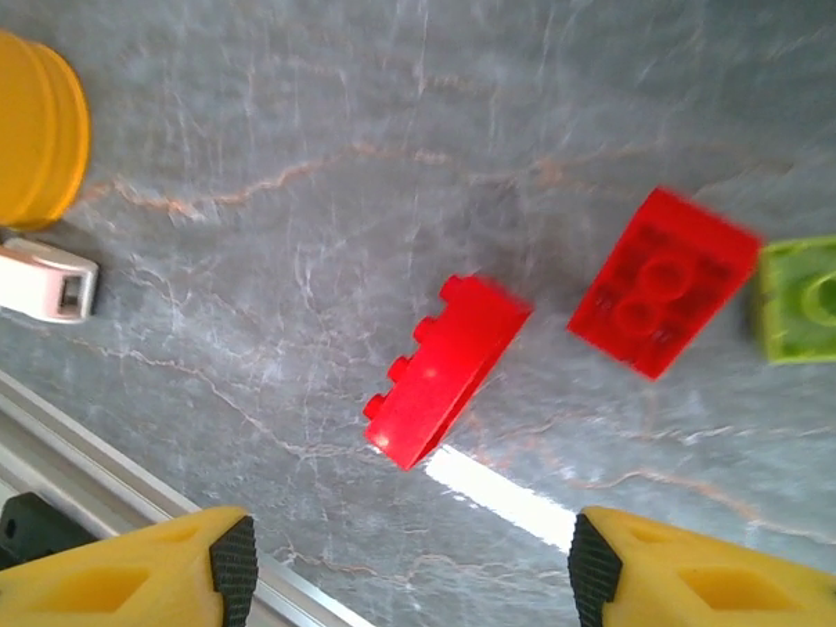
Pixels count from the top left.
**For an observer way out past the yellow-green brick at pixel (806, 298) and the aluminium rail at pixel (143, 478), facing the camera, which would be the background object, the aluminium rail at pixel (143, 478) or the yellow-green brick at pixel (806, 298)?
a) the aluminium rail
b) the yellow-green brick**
b

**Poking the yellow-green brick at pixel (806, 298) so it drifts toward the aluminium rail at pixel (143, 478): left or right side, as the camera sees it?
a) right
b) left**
a

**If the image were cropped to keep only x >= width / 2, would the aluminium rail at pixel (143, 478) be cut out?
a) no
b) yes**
b

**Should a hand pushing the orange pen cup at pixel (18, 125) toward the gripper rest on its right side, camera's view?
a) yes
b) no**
b

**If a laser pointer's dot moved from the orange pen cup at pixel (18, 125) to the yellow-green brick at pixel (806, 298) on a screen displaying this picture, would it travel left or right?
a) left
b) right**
b

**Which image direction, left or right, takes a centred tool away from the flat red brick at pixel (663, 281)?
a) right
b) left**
b

